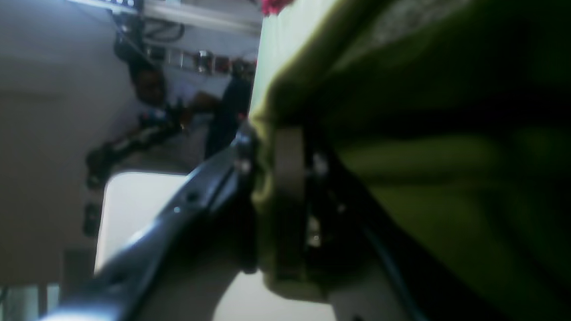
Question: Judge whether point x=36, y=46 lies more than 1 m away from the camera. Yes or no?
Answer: Yes.

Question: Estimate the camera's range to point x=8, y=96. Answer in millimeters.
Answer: ~2237 mm.

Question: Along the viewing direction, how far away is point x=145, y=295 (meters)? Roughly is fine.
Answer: ~0.06 m.

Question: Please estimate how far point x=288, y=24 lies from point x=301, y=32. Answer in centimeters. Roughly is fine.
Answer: ~11 cm.

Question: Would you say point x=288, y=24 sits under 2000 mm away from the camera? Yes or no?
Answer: Yes.

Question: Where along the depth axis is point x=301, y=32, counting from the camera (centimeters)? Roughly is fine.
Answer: ~96 cm.

